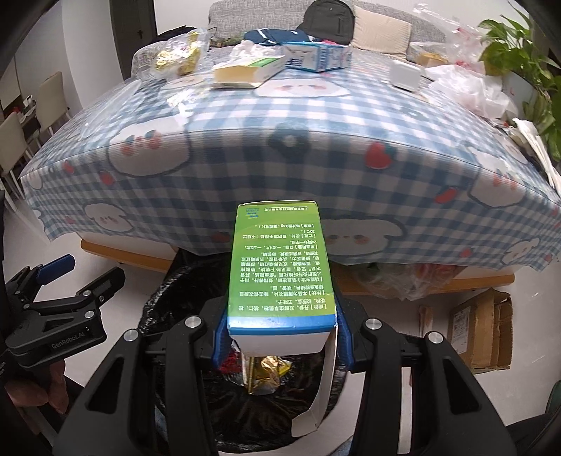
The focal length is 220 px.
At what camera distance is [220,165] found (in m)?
0.157

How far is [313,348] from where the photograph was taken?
0.097m

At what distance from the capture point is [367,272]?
345mm

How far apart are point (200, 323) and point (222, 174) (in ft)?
0.400

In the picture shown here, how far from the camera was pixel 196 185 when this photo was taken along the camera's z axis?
0.177 m

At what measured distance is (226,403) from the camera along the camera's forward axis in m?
0.265

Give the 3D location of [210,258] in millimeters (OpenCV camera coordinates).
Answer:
(-109, 43, 297)

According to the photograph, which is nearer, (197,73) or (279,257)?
(279,257)

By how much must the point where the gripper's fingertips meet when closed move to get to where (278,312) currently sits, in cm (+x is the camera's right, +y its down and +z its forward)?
(-0.4, -0.2, -4.4)

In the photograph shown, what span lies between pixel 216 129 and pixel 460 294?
2.445 feet

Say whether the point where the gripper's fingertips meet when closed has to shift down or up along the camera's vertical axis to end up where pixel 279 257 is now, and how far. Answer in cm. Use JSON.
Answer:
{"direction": "up", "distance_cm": 2.3}

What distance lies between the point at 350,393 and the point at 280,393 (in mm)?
170

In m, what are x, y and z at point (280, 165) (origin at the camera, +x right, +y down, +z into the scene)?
(-0.004, -0.046, 0.154)

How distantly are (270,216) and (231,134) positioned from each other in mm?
68

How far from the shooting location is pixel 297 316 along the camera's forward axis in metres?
0.084

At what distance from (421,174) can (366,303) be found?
0.438 metres

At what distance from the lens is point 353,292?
0.363m

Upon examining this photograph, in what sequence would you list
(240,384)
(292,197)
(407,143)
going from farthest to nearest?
(240,384) > (292,197) > (407,143)

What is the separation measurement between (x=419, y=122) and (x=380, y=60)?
0.502 meters

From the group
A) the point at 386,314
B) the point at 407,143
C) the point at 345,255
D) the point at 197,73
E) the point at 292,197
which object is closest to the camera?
the point at 407,143

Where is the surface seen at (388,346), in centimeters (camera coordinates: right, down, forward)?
(3.6, 4.2, 6.2)

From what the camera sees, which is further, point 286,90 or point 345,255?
point 345,255

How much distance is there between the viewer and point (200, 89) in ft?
0.671

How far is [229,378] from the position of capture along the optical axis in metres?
0.368

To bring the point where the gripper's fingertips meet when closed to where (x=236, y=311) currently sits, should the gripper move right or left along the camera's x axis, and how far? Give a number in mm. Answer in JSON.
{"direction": "left", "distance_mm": 22}

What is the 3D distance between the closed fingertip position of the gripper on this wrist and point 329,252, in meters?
0.131

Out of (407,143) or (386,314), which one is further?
(386,314)
